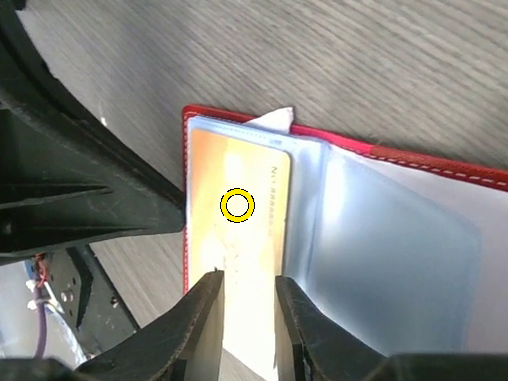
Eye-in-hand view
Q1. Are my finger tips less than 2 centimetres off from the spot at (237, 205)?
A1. nope

